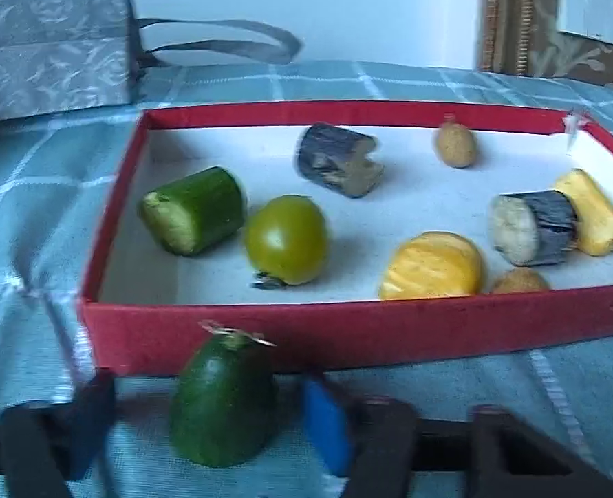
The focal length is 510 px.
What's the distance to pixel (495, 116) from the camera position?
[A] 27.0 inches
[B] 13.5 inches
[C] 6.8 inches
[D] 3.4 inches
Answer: B
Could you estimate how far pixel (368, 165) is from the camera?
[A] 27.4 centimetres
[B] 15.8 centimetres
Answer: A
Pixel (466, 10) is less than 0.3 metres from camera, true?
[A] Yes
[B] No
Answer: B
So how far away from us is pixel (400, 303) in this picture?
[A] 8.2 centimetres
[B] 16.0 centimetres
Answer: B
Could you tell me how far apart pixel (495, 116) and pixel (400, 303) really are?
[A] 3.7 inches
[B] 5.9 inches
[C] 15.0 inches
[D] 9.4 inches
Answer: D
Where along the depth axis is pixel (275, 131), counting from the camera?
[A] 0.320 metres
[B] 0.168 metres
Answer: A
